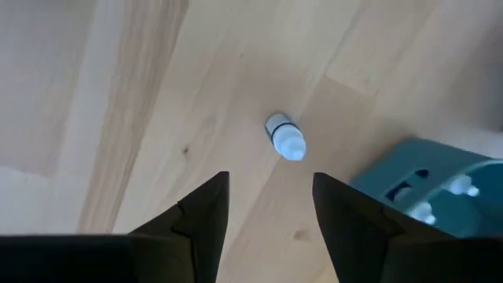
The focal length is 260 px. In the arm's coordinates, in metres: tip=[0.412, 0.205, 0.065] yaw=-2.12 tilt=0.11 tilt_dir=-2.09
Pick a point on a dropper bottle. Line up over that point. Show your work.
Dropper bottle: pixel (284, 137)
Going straight down, the gripper lands at: (253, 130)
Offset right in the image ≈ 0.013 m
Offset up in the image ≈ 0.008 m (as if seen from straight overhead; perspective puts the point's pixel below the landing spot)
Image right, in the arm's axes = (cos(yaw), sin(yaw)) = (cos(-2.12), sin(-2.12)) = (-0.522, -0.853)
Image up, in the arm's axes = (-sin(yaw), cos(yaw)) = (0.853, -0.522)
Move = offset right × image right + offset up × image up = 0.013 × (-0.522, -0.853) + 0.008 × (0.853, -0.522) = (0.000, -0.015) m
Target = tip + move = (0.412, 0.205) + (0.000, -0.015) = (0.412, 0.190) m
Length of the move = √(0.000² + (-0.015)²) = 0.015 m
Lined up to begin with (within 0.02 m)? 0.015 < 0.02, so yes
